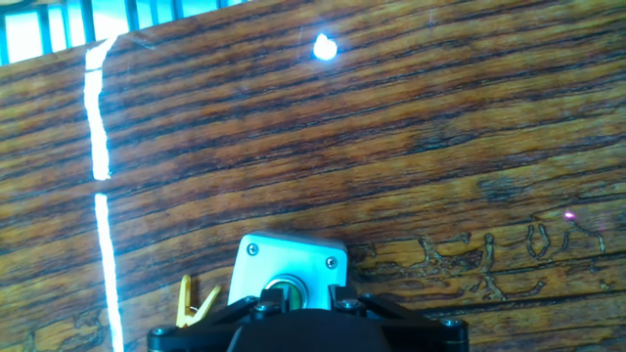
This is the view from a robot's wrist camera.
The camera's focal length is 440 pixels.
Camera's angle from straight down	6 deg
